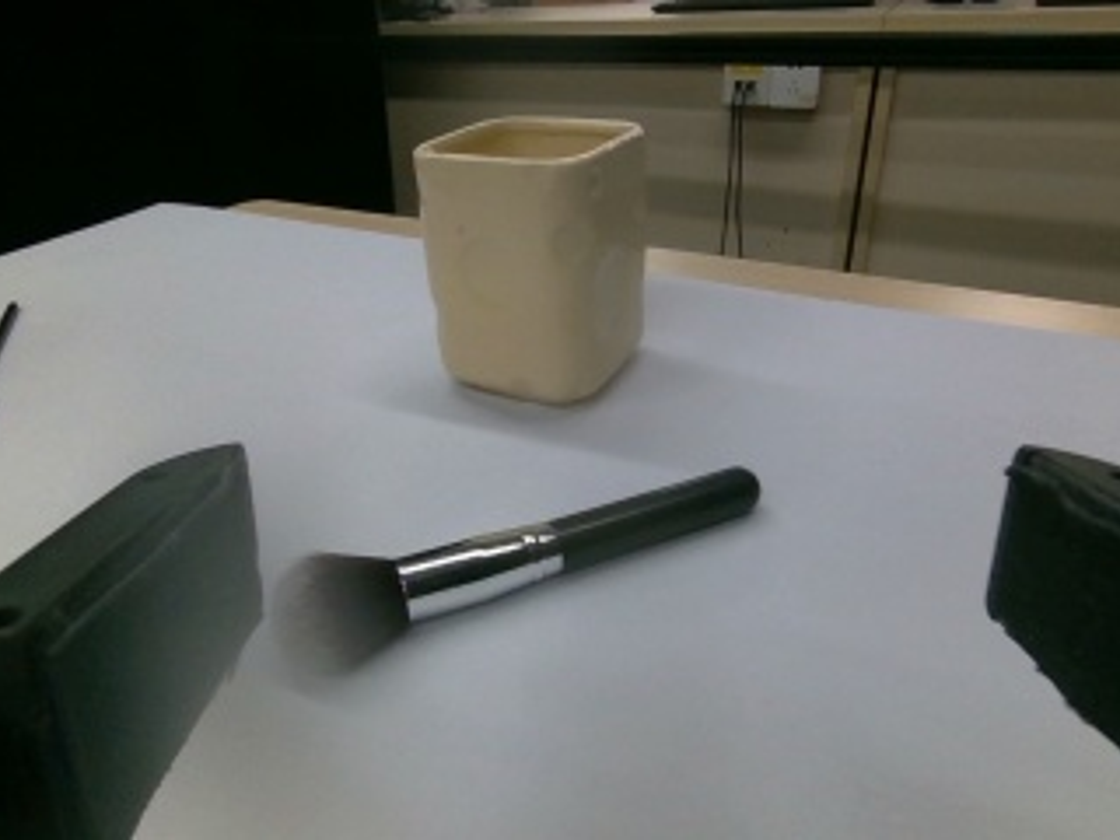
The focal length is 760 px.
depth of the thicker black makeup brush located at (348, 600) (cm): 21.7
measured depth of the cup located at (530, 180) (cm): 28.5
breadth of the cup located at (530, 180) (cm): 9.5
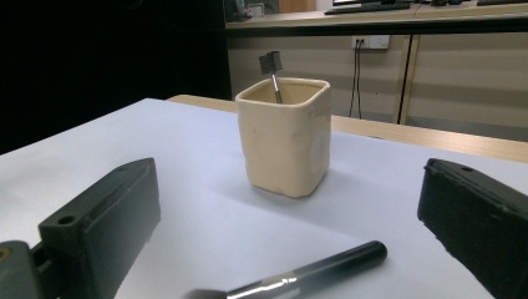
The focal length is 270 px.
depth of the cup located at (284, 128) (cm): 24.7
measured depth of the makeup brush located at (295, 283) (cm): 19.4
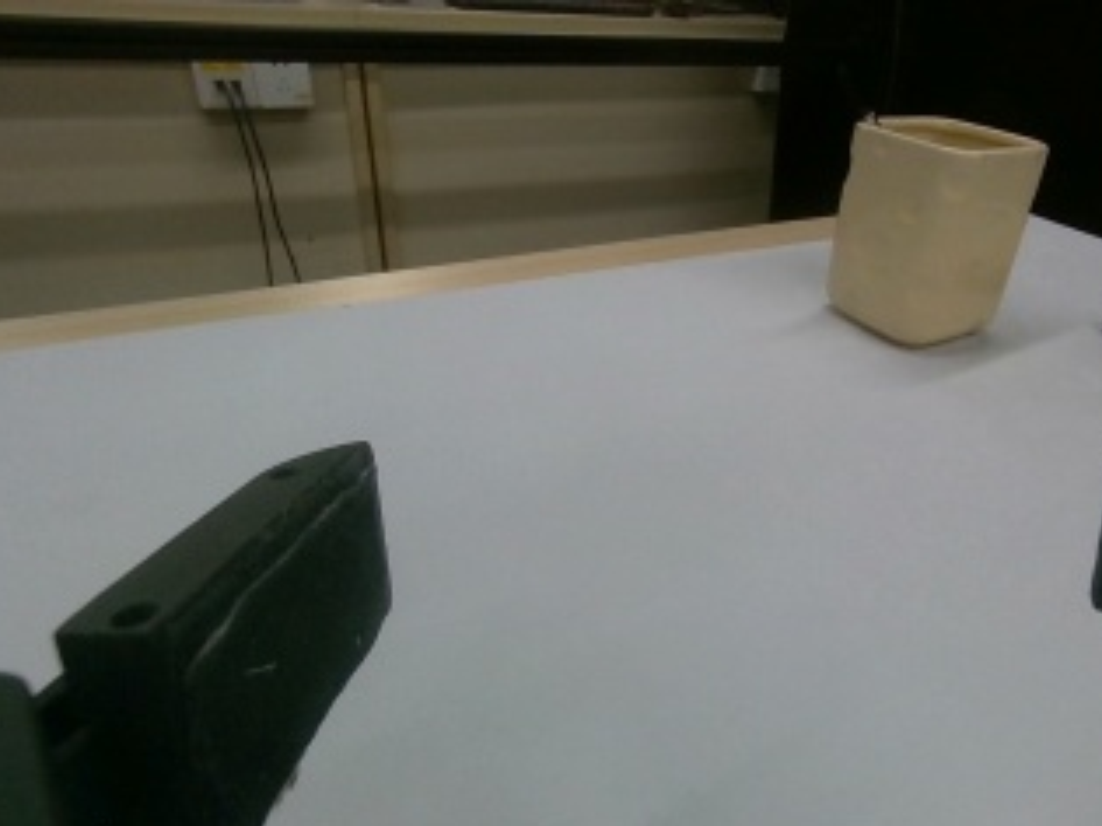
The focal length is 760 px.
depth of the cup located at (946, 173) (cm): 37.2
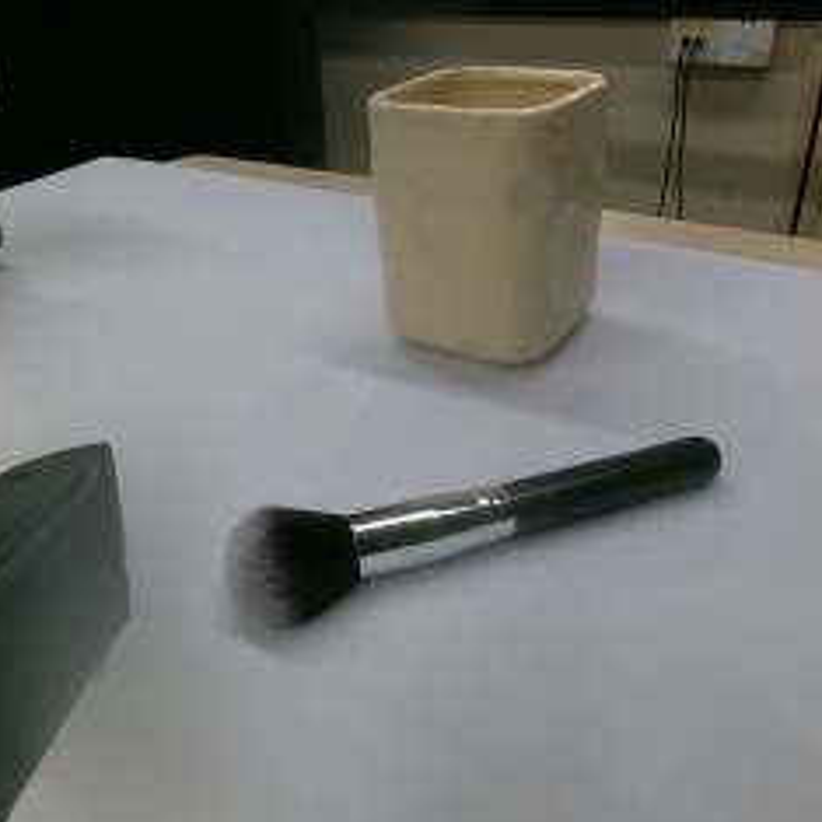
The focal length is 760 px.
depth of the cup located at (484, 131) (cm): 27.5
